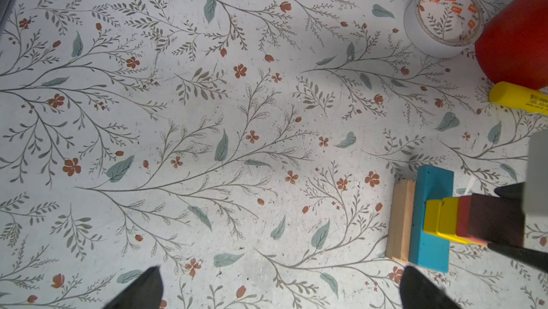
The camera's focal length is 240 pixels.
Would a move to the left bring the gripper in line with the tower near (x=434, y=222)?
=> no
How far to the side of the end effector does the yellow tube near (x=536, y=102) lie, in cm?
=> 30.8 cm right
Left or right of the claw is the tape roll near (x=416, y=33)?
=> right
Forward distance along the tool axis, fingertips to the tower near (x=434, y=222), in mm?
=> 98 mm
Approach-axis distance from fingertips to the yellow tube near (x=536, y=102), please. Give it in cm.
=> 21.1 cm
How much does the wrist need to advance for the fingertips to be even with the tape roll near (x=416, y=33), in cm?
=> 27.0 cm
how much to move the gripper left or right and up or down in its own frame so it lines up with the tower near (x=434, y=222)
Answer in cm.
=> 13.8 cm right, then 6.5 cm down
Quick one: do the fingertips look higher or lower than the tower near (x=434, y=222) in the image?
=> lower
